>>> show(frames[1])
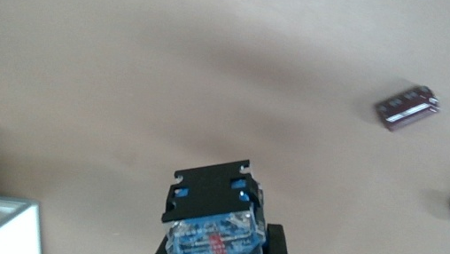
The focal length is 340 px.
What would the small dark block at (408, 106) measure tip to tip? 0.057 m
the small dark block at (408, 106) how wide 0.033 m
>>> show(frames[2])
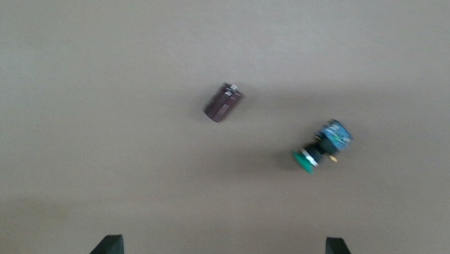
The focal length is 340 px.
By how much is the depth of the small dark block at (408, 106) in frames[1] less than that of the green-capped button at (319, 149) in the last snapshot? 0.136 m
